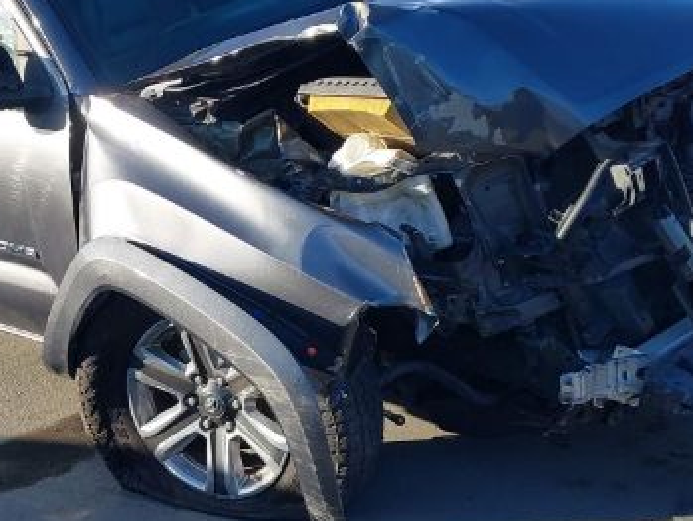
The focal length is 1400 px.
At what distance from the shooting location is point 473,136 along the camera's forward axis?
3.90 meters

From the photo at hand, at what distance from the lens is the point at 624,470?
4674 mm

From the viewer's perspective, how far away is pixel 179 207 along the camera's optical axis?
13.5ft

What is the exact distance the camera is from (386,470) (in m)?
4.72

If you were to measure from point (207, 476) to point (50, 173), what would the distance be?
110cm

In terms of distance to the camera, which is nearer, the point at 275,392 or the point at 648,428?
the point at 275,392

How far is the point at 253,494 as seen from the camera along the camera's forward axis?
4.33 m

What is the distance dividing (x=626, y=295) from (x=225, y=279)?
1.17 metres

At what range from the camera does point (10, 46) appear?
4.63 metres

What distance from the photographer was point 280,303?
398 centimetres

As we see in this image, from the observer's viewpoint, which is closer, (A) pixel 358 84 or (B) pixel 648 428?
(A) pixel 358 84

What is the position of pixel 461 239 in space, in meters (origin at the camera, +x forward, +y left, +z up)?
(3.95, -0.31, 0.06)

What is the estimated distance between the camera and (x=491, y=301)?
3.92 metres

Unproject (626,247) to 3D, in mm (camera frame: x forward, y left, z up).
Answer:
(4252, -816, 36)

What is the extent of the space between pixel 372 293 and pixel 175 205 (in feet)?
2.31

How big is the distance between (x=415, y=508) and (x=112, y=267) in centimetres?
123

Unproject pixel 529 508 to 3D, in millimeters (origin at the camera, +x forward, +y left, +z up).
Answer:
(4447, -566, -775)

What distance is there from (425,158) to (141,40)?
1197mm

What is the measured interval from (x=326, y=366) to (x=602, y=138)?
41.8 inches

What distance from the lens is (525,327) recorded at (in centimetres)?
401
